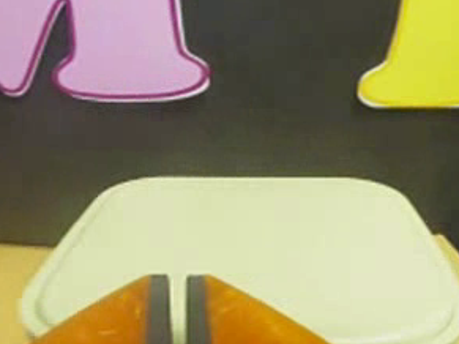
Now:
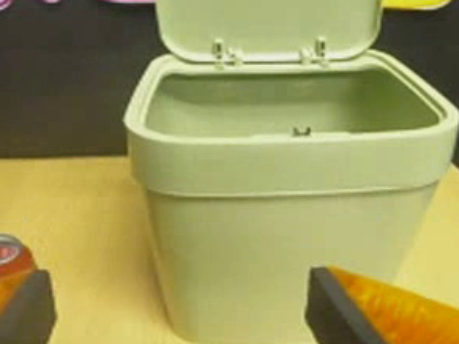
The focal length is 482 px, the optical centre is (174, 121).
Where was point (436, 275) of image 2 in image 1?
out of view
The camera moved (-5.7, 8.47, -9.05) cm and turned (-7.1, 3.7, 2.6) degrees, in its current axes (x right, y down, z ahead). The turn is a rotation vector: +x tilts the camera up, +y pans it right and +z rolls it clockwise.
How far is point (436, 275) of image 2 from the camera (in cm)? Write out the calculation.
In image 1: out of view, so can't triangulate
Depth ≈ 45.5 cm
